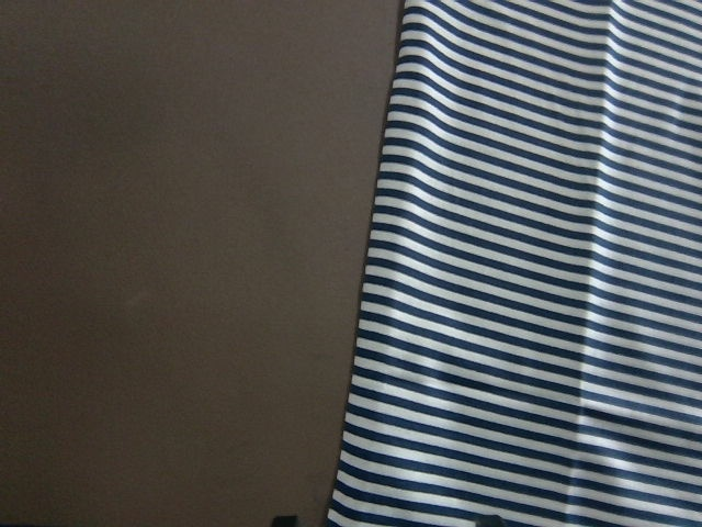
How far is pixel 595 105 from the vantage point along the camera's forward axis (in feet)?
0.671

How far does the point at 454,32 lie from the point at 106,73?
0.425 feet

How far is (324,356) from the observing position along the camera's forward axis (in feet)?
0.583

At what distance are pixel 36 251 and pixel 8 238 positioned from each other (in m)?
0.010

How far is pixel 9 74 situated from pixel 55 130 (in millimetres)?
25

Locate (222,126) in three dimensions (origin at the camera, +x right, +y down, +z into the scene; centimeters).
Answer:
(-4.6, -5.0, 18.1)

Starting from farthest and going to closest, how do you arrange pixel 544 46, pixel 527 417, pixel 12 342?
1. pixel 544 46
2. pixel 527 417
3. pixel 12 342

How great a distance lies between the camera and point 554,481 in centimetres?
18.4

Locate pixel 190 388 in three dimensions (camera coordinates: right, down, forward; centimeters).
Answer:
(-5.3, 4.0, 16.9)

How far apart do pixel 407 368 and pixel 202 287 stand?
76 mm

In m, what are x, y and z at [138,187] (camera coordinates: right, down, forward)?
(-0.073, -0.027, 0.174)

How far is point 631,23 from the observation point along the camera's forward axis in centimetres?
21.2

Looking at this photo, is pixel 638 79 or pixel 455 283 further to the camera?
pixel 638 79

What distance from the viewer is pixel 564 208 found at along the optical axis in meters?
0.198

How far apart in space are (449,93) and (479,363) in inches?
4.05

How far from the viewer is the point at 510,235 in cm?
19.3

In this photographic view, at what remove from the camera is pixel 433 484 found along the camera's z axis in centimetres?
17.7

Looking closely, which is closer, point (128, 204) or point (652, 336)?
point (128, 204)

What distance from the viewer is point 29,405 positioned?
0.528 ft

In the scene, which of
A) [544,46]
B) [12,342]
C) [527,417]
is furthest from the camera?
[544,46]

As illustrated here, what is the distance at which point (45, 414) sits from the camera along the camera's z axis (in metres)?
0.161

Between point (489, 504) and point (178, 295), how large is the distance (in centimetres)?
13.0

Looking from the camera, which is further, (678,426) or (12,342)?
(678,426)
